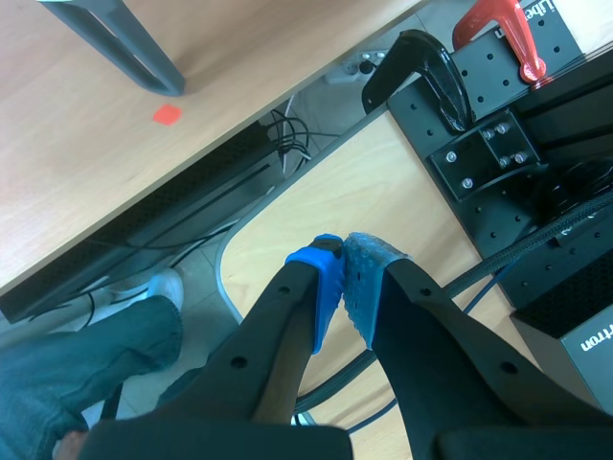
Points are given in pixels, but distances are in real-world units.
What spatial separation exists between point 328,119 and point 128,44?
84.3 centimetres

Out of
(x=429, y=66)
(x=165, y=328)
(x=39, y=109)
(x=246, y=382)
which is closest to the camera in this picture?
(x=246, y=382)

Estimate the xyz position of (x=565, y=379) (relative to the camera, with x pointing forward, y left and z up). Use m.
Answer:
(0.352, -0.242, -0.134)

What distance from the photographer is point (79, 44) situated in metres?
0.375

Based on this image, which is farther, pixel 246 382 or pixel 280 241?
pixel 280 241

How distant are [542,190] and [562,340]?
138mm

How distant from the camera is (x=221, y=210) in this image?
74.2cm

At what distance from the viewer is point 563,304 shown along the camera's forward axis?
1.157 ft

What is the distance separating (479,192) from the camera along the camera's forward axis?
37.5 centimetres

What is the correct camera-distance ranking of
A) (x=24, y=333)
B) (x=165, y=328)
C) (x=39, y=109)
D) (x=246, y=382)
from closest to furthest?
(x=246, y=382), (x=39, y=109), (x=24, y=333), (x=165, y=328)

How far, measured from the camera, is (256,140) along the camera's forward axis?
0.551 m

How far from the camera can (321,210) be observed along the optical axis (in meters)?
0.380

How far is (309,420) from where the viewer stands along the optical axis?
39.2cm

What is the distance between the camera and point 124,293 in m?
1.049

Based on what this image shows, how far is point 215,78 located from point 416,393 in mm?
373

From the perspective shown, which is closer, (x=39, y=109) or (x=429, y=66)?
(x=429, y=66)

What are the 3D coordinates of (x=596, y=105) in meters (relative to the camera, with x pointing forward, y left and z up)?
(0.239, -0.184, 0.084)

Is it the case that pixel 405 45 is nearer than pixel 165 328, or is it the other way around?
pixel 405 45

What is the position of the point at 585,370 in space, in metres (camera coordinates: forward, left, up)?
(0.317, -0.235, -0.113)

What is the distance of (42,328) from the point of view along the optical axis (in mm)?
804

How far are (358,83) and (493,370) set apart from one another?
3.618 ft

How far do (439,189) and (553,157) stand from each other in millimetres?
104

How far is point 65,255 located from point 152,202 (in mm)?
142
